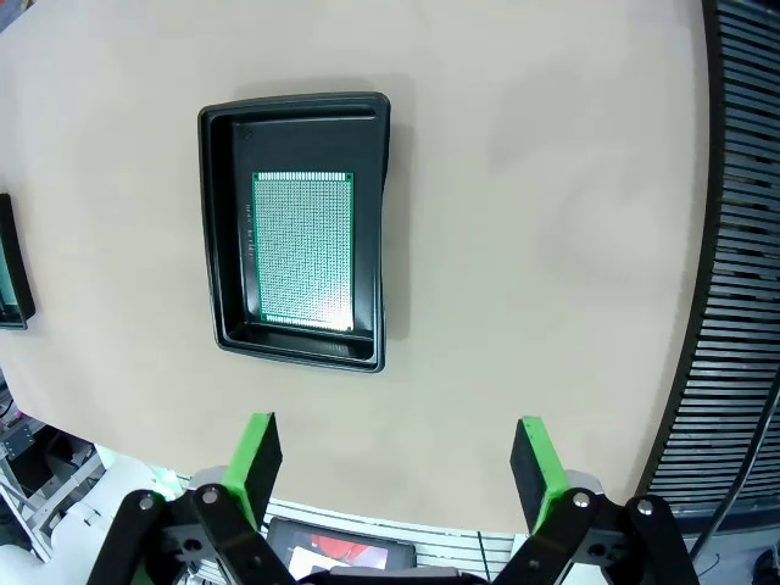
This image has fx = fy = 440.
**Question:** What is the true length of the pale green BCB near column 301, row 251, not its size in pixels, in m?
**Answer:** 0.121 m

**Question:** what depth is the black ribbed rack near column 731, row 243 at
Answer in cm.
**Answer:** 22.0 cm

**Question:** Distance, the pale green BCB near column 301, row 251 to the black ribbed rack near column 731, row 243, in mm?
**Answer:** 306 mm

